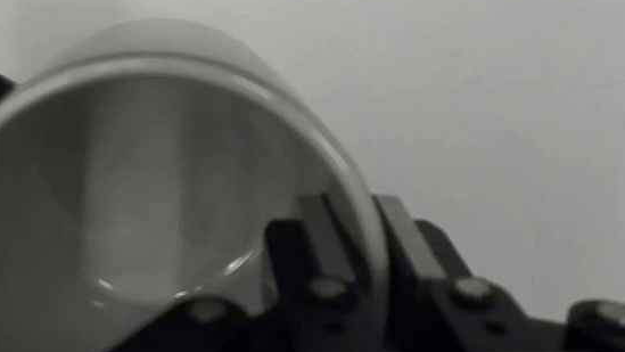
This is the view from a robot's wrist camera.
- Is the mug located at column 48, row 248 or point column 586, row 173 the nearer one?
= mug located at column 48, row 248
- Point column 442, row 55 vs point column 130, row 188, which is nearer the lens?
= point column 130, row 188
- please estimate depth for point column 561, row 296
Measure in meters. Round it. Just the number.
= 0.38
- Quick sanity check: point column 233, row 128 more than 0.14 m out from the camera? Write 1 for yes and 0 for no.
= 1
